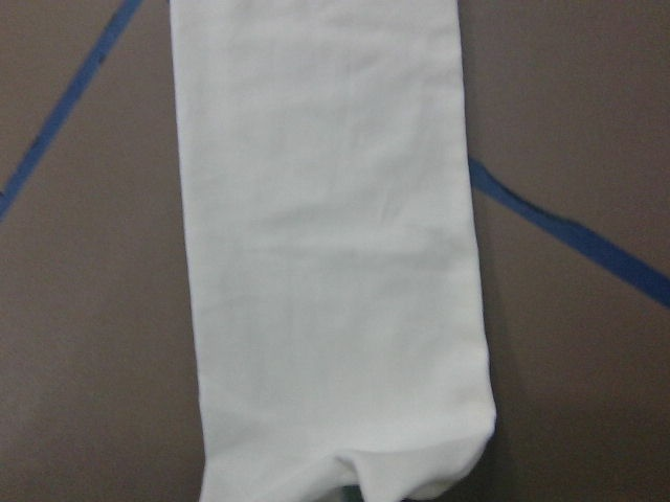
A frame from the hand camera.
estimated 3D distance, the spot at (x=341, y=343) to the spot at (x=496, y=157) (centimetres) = 10
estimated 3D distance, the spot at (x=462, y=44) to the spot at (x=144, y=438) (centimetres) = 22
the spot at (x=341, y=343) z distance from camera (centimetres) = 20
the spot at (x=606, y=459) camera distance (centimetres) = 18
